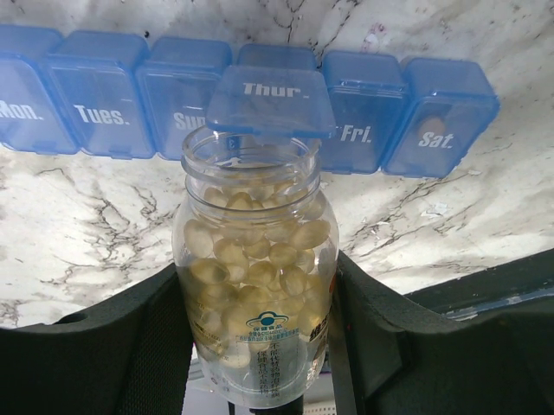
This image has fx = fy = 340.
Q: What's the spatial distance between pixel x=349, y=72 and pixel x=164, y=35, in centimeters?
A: They're about 6 centimeters apart.
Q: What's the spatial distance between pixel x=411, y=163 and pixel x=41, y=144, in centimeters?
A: They're about 14 centimeters apart.
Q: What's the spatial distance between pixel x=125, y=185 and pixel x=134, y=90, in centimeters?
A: They're about 8 centimeters apart.
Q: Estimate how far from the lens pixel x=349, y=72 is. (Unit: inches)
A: 4 inches from the camera.
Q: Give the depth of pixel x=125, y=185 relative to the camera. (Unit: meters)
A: Roughly 0.18 meters from the viewpoint.
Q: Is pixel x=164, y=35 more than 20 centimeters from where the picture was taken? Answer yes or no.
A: No
